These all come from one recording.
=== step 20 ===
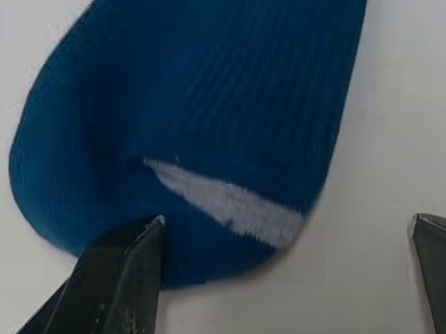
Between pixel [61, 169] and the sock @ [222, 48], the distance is 5cm.
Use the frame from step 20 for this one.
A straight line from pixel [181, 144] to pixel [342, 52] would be 5cm long.
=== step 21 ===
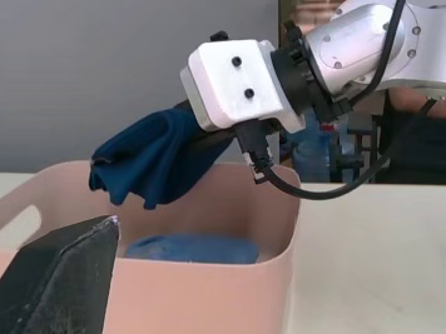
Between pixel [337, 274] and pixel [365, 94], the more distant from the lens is pixel [337, 274].
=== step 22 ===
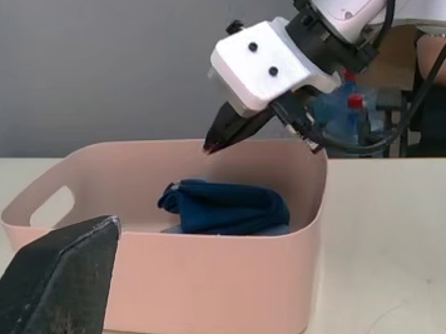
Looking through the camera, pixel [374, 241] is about 45cm away.
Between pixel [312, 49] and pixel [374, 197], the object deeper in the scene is pixel [374, 197].
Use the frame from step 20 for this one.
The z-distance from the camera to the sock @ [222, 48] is 12cm.
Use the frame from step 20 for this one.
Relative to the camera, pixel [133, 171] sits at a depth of 10cm.
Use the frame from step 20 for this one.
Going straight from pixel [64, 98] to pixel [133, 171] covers 3cm.
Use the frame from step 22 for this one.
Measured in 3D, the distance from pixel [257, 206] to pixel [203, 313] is 10cm.
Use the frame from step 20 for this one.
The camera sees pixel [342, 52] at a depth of 12cm.
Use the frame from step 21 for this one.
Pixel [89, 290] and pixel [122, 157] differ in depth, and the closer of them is pixel [89, 290].
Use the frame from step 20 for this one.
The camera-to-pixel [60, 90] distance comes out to 12cm.
